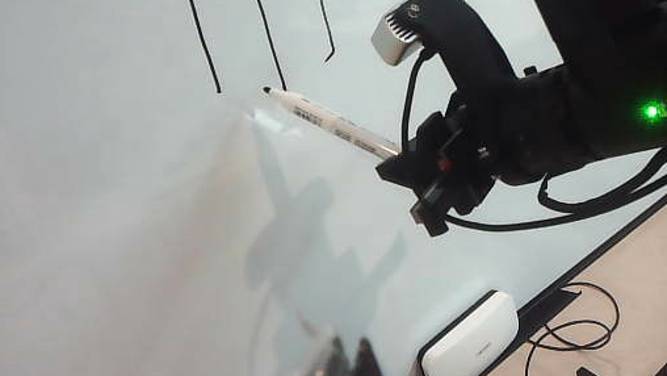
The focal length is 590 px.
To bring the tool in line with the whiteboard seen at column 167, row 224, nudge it left.
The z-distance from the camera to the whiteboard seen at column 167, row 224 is 44 cm.
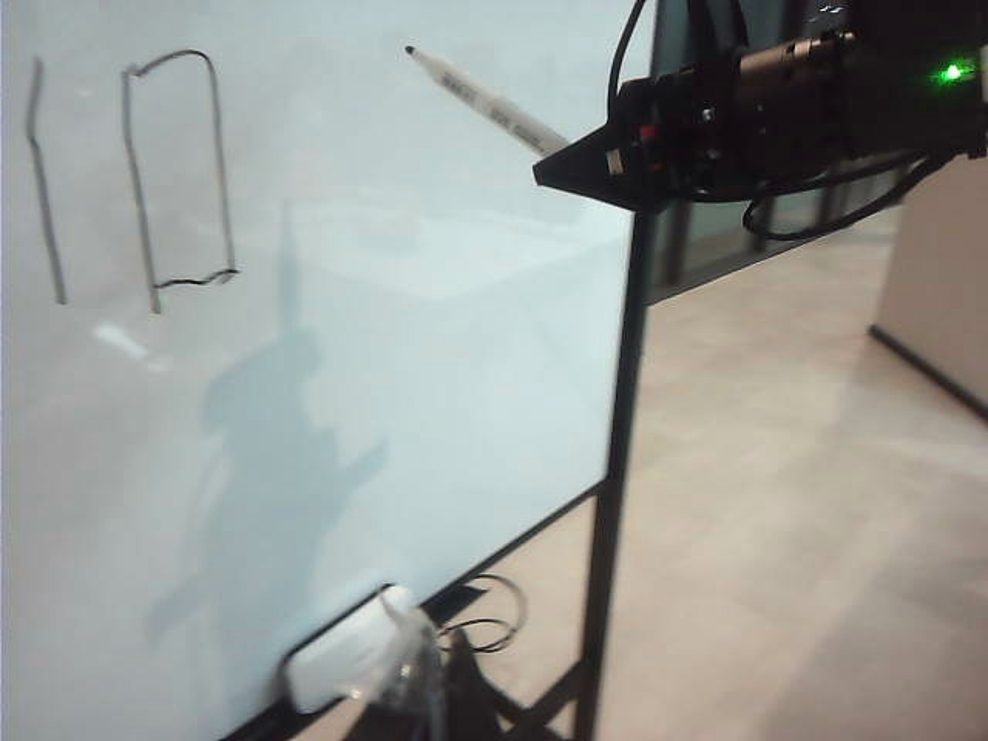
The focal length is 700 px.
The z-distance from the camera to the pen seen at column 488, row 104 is 38 cm.
